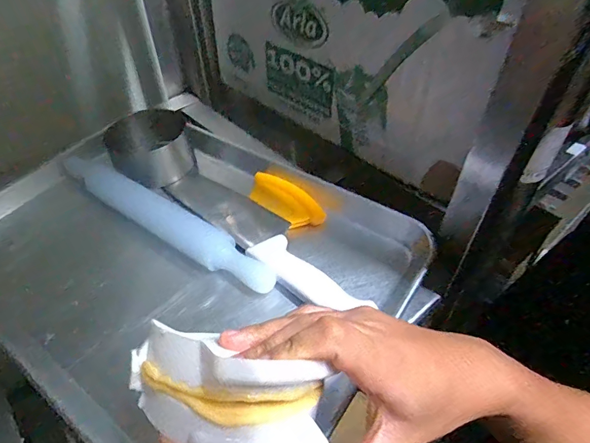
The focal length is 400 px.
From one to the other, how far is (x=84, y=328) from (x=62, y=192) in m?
0.211

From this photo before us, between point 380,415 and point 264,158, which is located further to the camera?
point 264,158

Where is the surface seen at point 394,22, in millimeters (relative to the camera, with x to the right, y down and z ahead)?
(94, -189, 397)

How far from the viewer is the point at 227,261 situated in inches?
15.47

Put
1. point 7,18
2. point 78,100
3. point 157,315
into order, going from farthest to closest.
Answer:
1. point 78,100
2. point 7,18
3. point 157,315

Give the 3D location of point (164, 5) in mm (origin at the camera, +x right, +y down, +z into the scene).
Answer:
(-181, -299, 550)

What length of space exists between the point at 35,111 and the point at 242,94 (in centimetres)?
31.1

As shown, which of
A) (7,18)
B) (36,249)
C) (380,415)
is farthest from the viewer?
(7,18)

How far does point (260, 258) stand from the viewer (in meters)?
0.391

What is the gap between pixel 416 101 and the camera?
0.419 m

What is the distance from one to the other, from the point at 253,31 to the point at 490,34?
32.2 centimetres

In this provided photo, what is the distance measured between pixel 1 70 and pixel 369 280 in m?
0.550

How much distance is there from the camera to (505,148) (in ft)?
1.189

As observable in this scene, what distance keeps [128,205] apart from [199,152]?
0.140 meters

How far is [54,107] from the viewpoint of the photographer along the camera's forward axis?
22.79 inches

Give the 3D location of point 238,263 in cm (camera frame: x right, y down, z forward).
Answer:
(-5.5, 4.1, 39.1)

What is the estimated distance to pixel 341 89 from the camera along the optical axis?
495 mm

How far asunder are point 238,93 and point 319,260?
362mm

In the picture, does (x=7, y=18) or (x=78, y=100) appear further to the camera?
(x=78, y=100)

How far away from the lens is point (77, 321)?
1.199 feet

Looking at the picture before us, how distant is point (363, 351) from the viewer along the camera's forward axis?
0.186 m

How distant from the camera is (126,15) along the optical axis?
0.591 meters

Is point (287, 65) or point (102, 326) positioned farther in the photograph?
point (287, 65)
